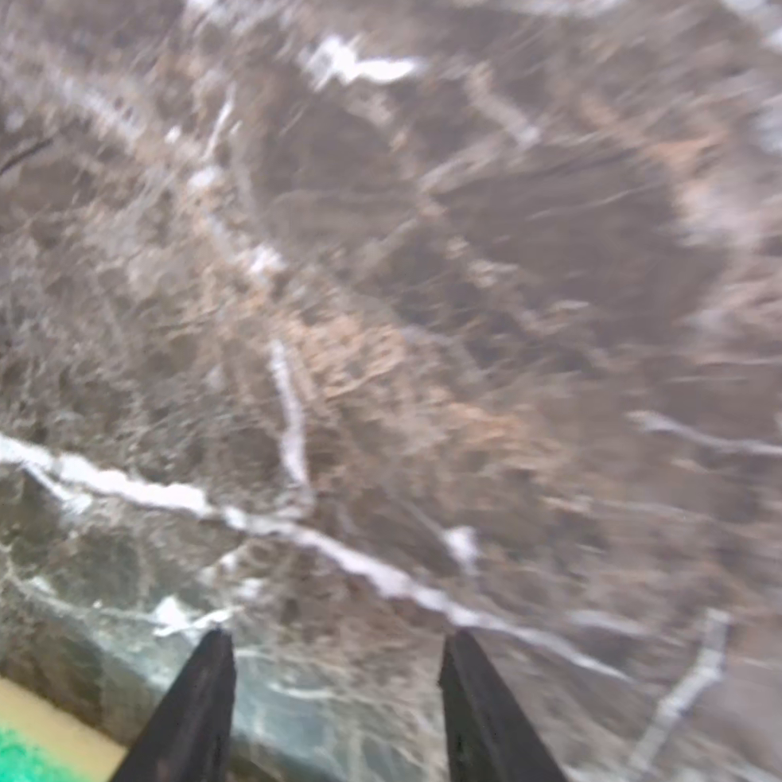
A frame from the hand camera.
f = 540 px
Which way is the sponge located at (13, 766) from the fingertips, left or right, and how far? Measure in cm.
That's 6.5cm left.
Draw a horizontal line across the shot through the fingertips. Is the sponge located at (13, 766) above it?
No.
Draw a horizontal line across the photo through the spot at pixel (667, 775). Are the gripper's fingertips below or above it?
The gripper's fingertips appear above the spot at pixel (667, 775) in the photo.
